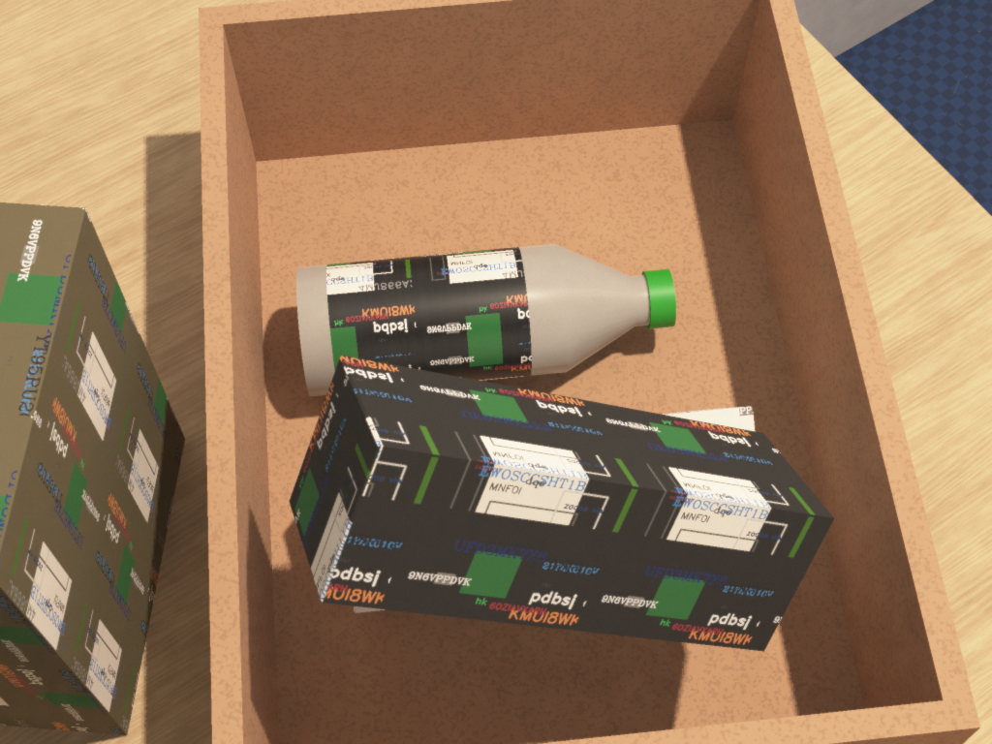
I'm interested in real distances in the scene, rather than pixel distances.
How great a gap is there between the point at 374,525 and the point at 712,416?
0.679 feet

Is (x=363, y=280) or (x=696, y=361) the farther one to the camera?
(x=696, y=361)

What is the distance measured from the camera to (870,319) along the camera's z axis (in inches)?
26.76

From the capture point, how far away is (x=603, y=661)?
727 mm

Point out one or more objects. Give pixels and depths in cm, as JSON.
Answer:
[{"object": "bottle", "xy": [473, 312], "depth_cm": 74.4}]

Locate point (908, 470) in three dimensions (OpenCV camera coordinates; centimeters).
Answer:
(17.6, 4.2, 64.5)

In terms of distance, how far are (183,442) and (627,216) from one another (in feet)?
0.894

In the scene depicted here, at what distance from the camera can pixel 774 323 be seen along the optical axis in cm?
81.3

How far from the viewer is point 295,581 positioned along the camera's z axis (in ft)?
2.446

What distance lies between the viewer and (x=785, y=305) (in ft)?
2.609

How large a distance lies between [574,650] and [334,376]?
8.92 inches

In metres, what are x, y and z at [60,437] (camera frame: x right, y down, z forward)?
(-0.168, 0.025, 0.585)

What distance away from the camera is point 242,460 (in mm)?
673

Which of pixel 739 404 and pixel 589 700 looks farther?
pixel 739 404

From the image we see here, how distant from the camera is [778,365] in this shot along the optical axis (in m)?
0.801

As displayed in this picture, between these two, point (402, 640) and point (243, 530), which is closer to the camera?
point (243, 530)

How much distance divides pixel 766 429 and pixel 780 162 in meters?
0.138

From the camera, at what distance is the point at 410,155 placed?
0.865 m
